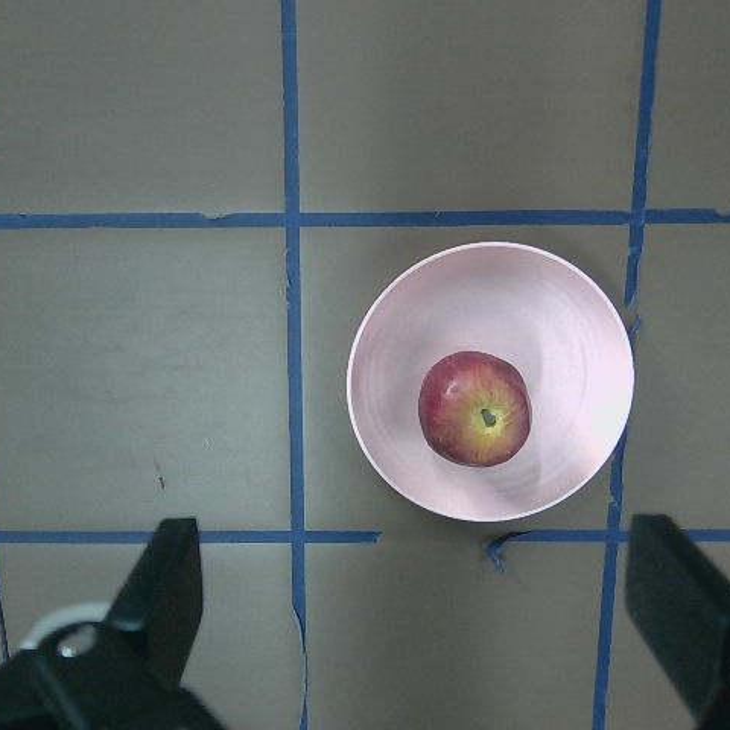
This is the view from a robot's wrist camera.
(1) If this photo were flipped top-to-bottom, on which side of centre would the apple be: left or right?
Solution: right
(2) Suppose the picture is rotated 360 degrees. Which side of the gripper would the apple then be on, right or left?
Solution: right
